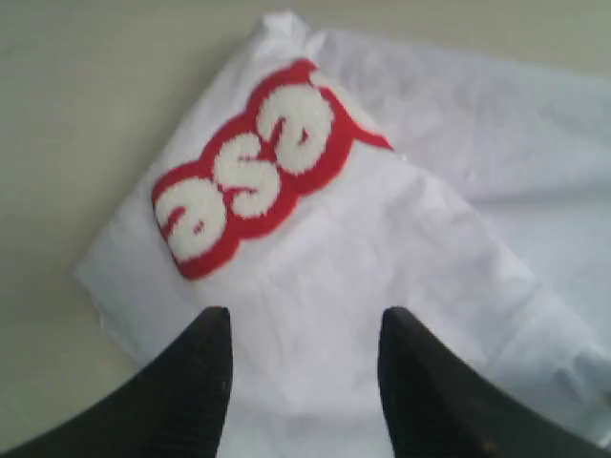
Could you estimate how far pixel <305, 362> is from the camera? 21.6 cm.
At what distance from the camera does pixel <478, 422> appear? 7.0 cm.
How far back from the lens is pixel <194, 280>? 23.6 cm.
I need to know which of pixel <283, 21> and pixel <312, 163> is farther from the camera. Pixel <283, 21>.
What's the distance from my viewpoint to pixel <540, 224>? 21.9 cm.
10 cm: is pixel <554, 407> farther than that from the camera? Yep.
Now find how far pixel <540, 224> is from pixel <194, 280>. 16.8 cm.
